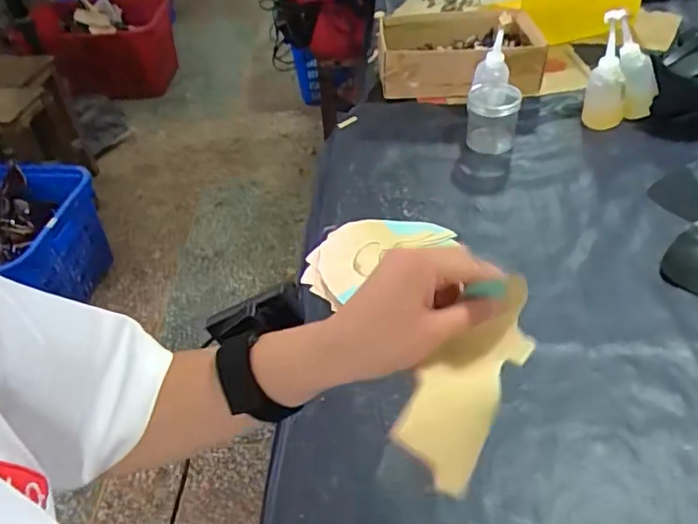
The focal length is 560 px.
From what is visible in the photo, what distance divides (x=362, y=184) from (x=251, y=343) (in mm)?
558

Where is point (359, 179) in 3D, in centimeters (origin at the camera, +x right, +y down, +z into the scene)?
(1.7, -13.5, 91.5)

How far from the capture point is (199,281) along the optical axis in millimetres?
1995

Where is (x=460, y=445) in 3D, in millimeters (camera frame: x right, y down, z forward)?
(66, 108, 331)

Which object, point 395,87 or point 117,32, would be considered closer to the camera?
point 395,87

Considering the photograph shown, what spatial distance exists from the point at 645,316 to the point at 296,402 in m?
0.504

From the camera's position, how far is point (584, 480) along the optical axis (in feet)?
1.798

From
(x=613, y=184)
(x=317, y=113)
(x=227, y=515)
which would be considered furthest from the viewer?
(x=317, y=113)

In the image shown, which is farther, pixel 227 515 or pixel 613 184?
pixel 227 515

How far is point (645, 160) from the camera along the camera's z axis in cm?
90.8

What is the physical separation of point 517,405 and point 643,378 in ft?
0.470

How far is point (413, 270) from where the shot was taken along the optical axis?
338 millimetres

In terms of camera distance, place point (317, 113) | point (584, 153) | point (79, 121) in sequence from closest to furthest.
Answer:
point (584, 153) → point (79, 121) → point (317, 113)

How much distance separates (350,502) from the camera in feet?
1.775

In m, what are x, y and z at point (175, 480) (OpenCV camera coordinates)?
(-0.426, 0.537, 1.380)

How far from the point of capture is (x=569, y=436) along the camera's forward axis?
1.903 ft

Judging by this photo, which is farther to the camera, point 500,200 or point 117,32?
point 117,32

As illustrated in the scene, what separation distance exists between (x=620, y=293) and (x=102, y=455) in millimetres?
618

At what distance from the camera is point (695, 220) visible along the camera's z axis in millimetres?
783

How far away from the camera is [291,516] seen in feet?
1.753

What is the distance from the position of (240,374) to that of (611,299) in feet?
1.731

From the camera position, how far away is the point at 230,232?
2041 mm

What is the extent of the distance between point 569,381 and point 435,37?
777 millimetres
